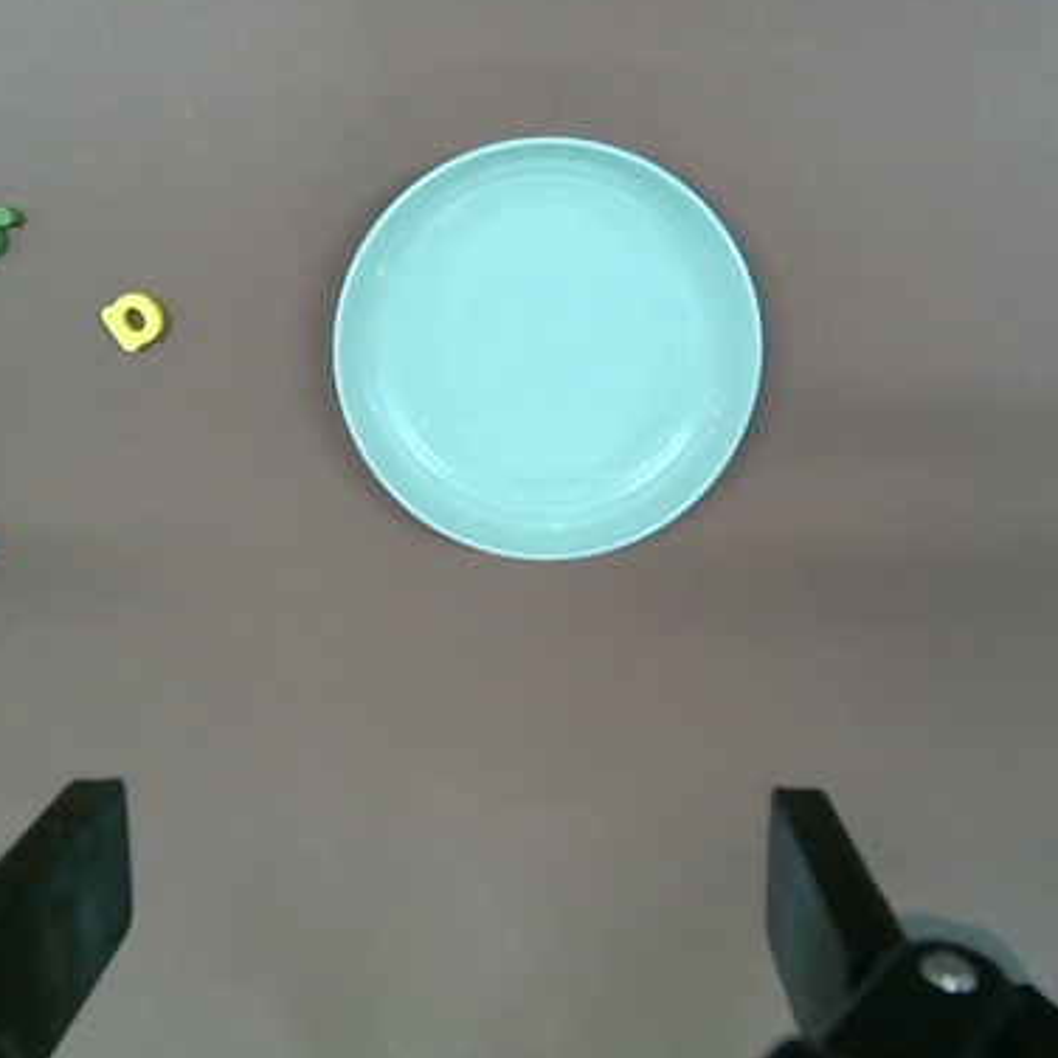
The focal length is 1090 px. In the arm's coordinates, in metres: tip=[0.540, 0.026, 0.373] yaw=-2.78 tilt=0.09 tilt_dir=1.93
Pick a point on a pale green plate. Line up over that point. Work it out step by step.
Pale green plate: pixel (544, 313)
Spot straight below the gripper: (500, 380)
Gap right in the image ≈ 0.022 m
Gap up in the image ≈ 0.031 m
Image right, in the arm's axes = (cos(yaw), sin(yaw)) = (cos(-2.78), sin(-2.78)) = (-0.935, -0.354)
Image up, in the arm's axes = (-sin(yaw), cos(yaw)) = (0.354, -0.935)
Move = gap right · image right + gap up · image up = 0.022 · (-0.935, -0.354) + 0.031 · (0.354, -0.935) = (-0.010, -0.037) m
New position = tip + move = (0.540, 0.026) + (-0.010, -0.037) = (0.530, -0.011) m
Distance to move = √((-0.010)² + (-0.037)²) = 0.038 m
Lined up to begin with (within 0.02 m)? 0.038 ≥ 0.02, so no
